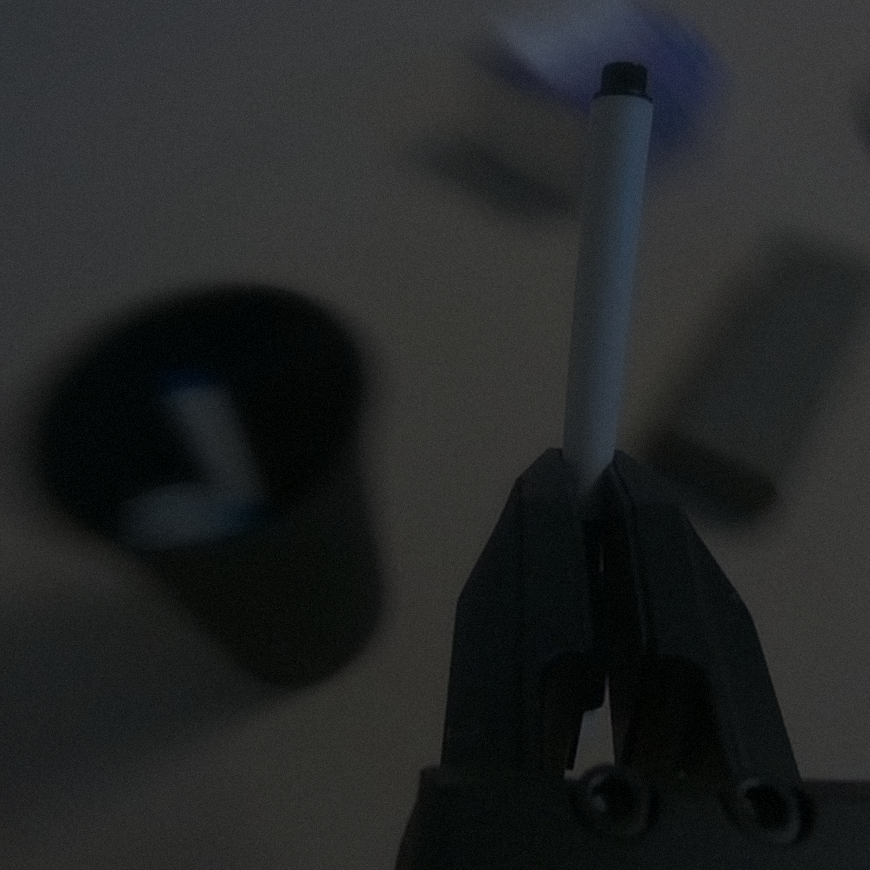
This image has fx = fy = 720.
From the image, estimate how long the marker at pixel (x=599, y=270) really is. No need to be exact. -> ~67 mm
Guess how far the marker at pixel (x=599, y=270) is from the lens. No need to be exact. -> ~114 mm
